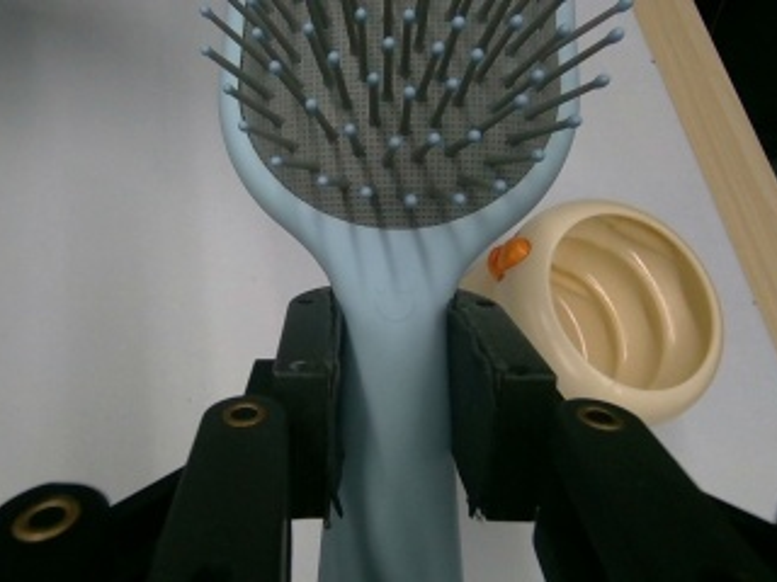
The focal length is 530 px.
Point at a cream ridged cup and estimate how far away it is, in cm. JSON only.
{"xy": [608, 297], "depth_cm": 27.4}
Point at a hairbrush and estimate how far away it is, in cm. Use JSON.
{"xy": [399, 120], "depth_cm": 8.6}
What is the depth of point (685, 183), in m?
0.375
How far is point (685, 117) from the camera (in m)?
0.406
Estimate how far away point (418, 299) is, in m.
0.089
